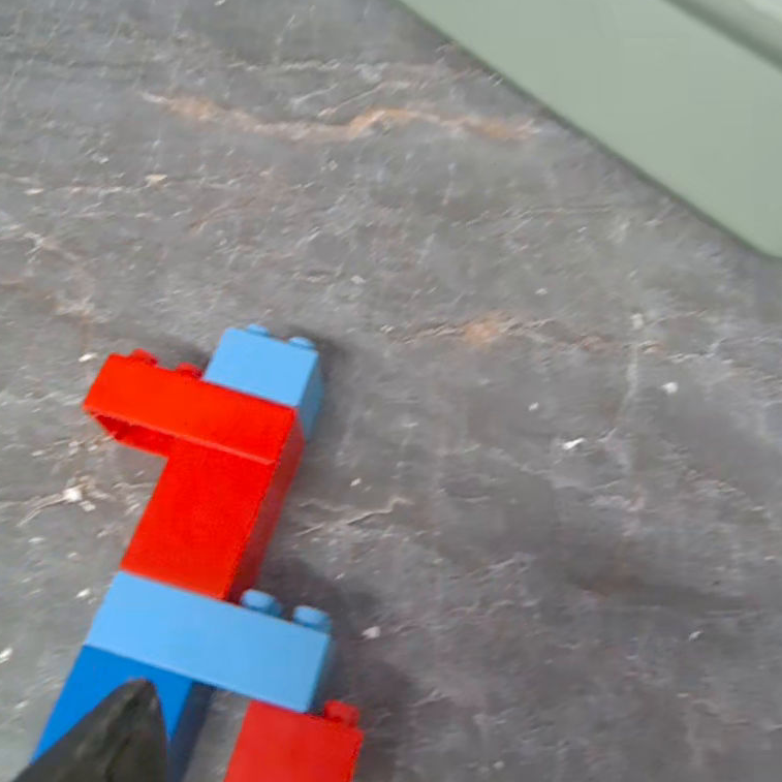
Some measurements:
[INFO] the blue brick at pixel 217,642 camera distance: 8 inches
